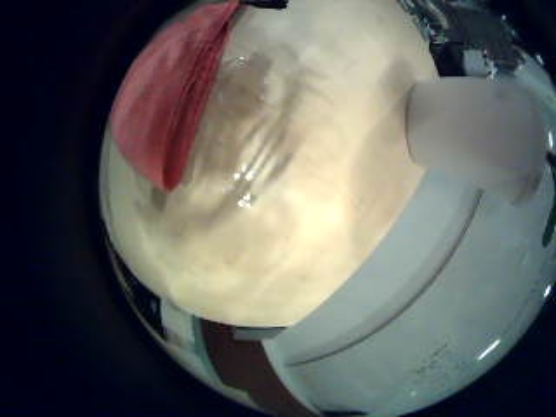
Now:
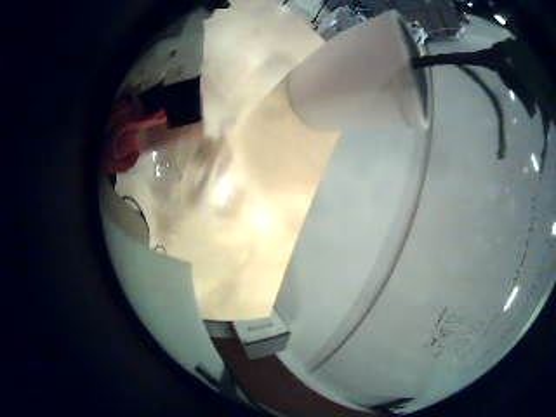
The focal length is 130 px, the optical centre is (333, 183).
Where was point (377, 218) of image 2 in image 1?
[413, 251]
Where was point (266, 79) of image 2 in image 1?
[392, 87]
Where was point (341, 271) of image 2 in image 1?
[357, 291]
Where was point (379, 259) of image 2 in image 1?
[400, 292]
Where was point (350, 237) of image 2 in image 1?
[378, 261]
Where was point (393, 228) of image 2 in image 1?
[425, 266]
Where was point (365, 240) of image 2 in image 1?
[393, 269]
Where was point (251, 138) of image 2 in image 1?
[361, 161]
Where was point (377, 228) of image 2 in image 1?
[409, 261]
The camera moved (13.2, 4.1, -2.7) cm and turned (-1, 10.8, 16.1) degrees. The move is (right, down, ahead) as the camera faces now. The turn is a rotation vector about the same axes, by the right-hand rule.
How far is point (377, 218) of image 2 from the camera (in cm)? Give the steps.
In image 1: (413, 251)
Lens distortion: too large to triangulate
Depth by eye ≈ 62.9 cm
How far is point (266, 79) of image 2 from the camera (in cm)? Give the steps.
In image 1: (392, 87)
Lens distortion: too large to triangulate
Depth by eye ≈ 17.4 cm
